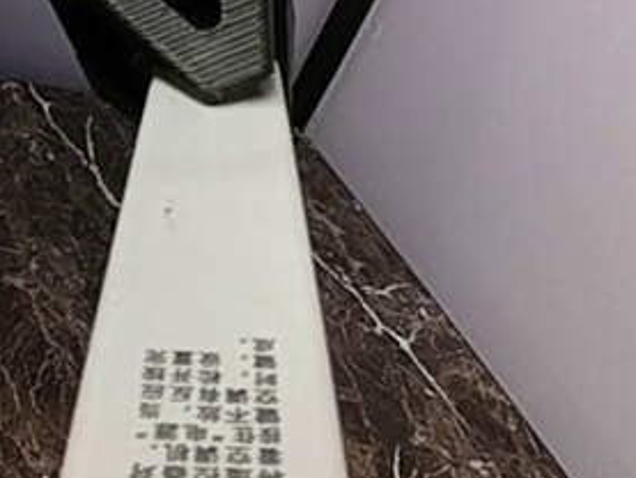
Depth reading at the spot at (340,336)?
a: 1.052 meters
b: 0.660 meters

b: 0.660 meters

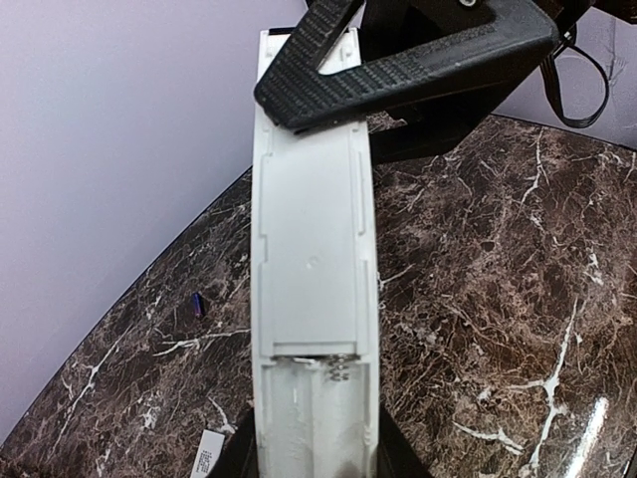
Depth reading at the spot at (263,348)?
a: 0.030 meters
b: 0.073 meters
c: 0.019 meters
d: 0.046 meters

b: 0.073 meters

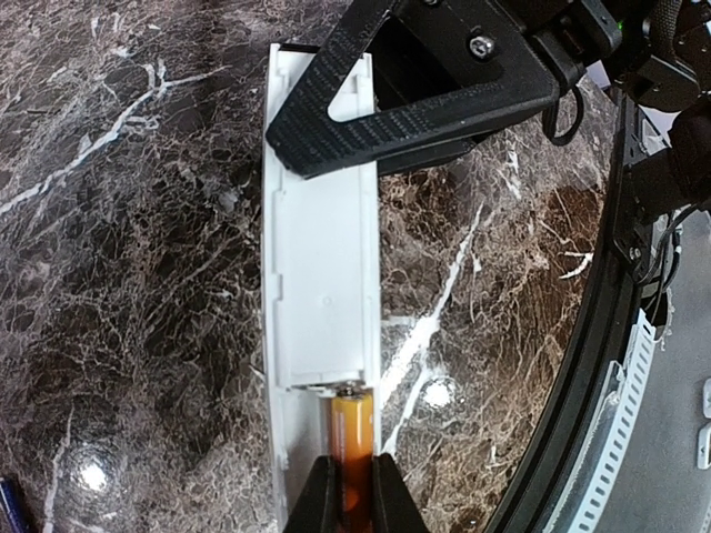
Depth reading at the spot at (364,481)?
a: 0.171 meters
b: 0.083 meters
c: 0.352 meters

b: 0.083 meters

